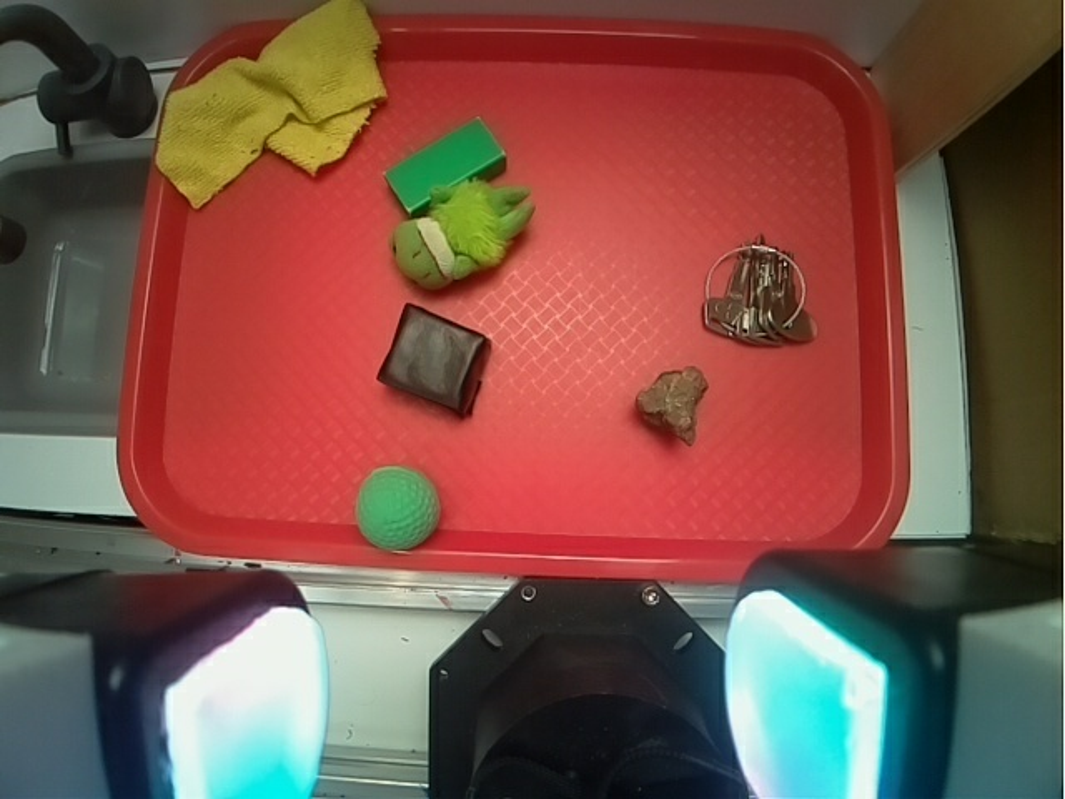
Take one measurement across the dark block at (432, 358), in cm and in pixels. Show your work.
Real size: about 4.6 cm
Edge pixels: (393, 341), (480, 379)
Size in pixels = sqrt((480 - 393)^2 + (379 - 341)^2) = 95 px
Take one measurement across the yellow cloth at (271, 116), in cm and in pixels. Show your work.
Real size: about 13.3 cm
Edge pixels: (167, 177), (374, 57)
Size in pixels = sqrt((374 - 167)^2 + (177 - 57)^2) = 239 px
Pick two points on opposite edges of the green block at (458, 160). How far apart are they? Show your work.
Real size: about 6.0 cm
Edge pixels: (395, 193), (497, 140)
Size in pixels = sqrt((497 - 395)^2 + (193 - 140)^2) = 115 px
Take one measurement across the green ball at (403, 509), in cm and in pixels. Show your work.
Real size: about 3.7 cm
Edge pixels: (356, 509), (440, 509)
Size in pixels = 440 - 356 = 84 px
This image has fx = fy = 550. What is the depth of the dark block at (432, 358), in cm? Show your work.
Distance = focal length * real size / size in pixels = 550 * 4.6 / 95 = 26.6 cm
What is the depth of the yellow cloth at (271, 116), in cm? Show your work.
Distance = focal length * real size / size in pixels = 550 * 13.3 / 239 = 30.6 cm
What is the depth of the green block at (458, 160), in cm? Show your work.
Distance = focal length * real size / size in pixels = 550 * 6.0 / 115 = 28.7 cm
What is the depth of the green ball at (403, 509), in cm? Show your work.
Distance = focal length * real size / size in pixels = 550 * 3.7 / 84 = 24.2 cm
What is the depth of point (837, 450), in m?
0.276
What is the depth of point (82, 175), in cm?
31.6
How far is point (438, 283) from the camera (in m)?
0.279
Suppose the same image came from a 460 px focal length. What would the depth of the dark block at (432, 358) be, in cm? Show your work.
Distance = focal length * real size / size in pixels = 460 * 4.6 / 95 = 22.3 cm
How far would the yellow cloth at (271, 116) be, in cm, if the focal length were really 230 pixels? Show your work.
Distance = focal length * real size / size in pixels = 230 * 13.3 / 239 = 12.8 cm
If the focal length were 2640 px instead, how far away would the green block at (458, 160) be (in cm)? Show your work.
Distance = focal length * real size / size in pixels = 2640 * 6.0 / 115 = 137.7 cm
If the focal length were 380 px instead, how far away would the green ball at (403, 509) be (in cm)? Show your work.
Distance = focal length * real size / size in pixels = 380 * 3.7 / 84 = 16.7 cm
